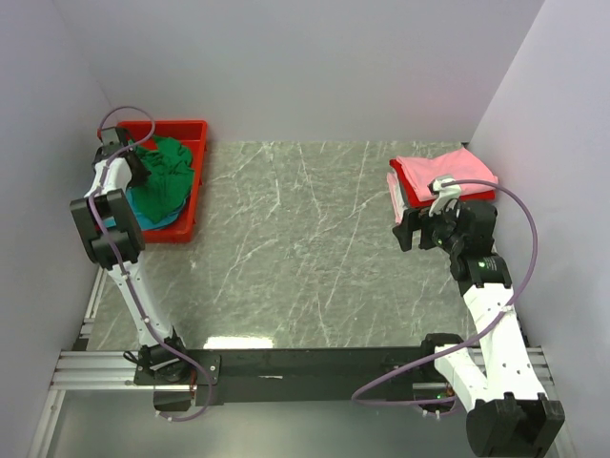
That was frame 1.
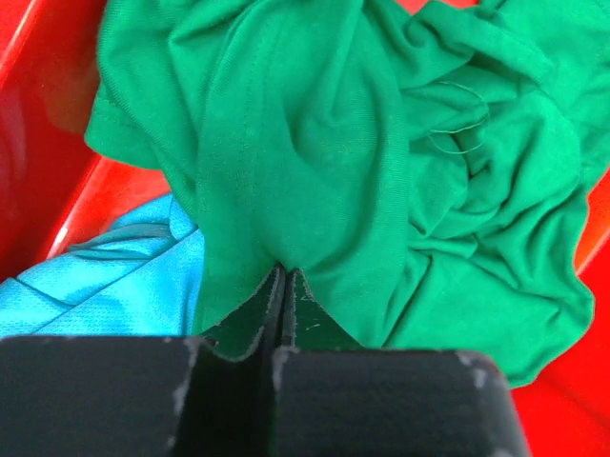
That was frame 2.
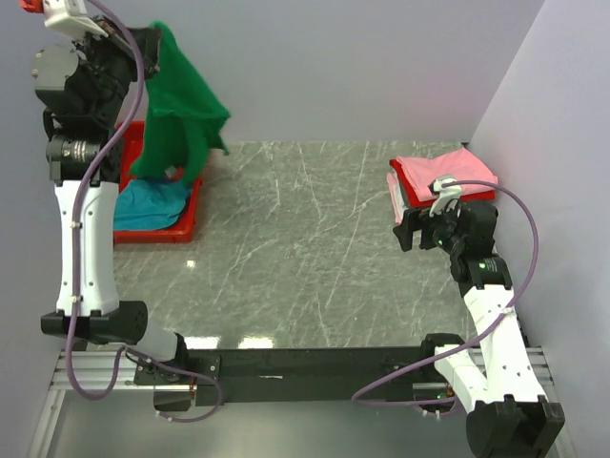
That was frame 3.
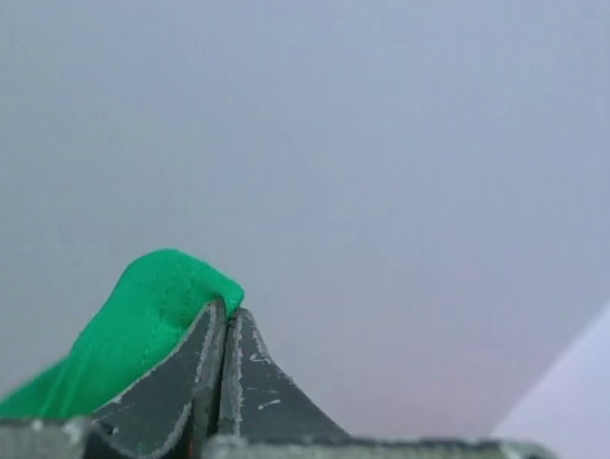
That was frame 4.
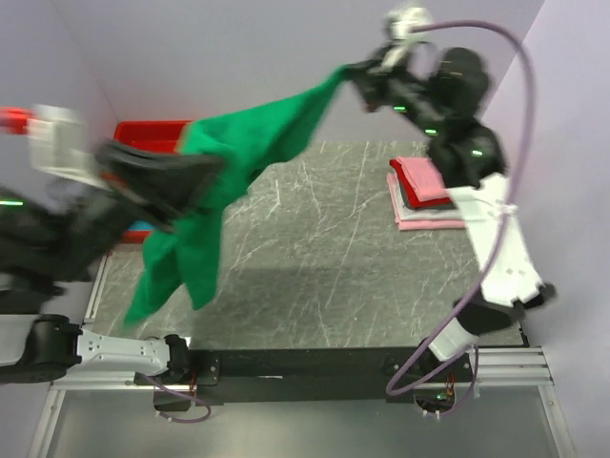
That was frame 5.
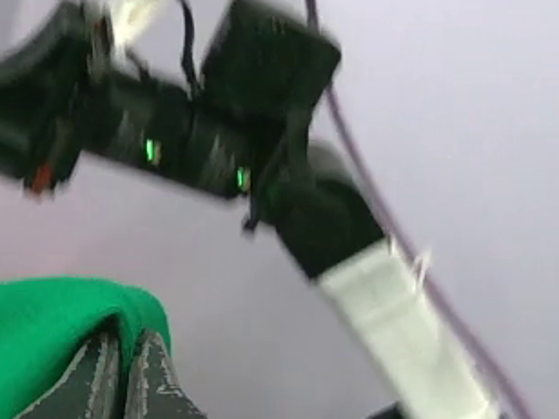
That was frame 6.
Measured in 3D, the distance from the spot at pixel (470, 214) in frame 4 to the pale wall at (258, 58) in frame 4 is 32.8 centimetres.
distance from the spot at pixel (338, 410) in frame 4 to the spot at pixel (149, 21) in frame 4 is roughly 58.5 centimetres
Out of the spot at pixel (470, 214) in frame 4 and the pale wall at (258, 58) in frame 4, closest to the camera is the pale wall at (258, 58) in frame 4.
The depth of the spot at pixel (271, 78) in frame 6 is 40.0 centimetres.
